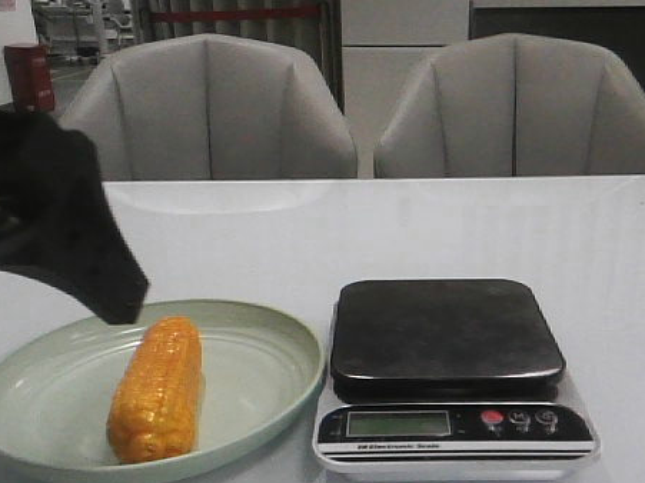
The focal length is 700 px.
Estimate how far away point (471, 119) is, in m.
1.20
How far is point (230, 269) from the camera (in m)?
0.66
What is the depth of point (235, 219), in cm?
81.1
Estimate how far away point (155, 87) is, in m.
1.18
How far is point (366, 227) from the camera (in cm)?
78.2
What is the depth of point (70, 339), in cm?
47.1
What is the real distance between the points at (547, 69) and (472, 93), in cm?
13.7
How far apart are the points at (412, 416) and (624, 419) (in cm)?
13.6
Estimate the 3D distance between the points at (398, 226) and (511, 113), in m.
0.54
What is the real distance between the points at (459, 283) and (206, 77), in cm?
79.9
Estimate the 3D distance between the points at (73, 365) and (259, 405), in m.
0.14
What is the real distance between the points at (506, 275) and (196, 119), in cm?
77.5
